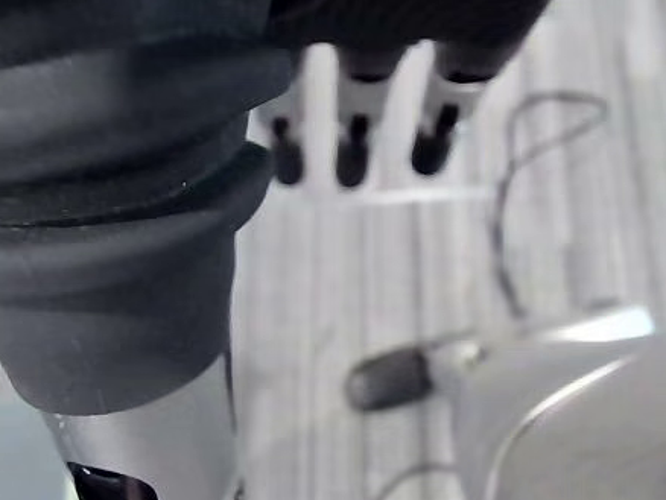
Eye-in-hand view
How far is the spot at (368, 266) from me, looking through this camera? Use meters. 0.630m
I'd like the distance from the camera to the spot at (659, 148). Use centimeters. 59.9cm
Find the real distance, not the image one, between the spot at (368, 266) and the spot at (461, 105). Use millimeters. 488mm
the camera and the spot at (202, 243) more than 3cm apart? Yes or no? Yes
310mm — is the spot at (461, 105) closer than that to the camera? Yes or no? Yes
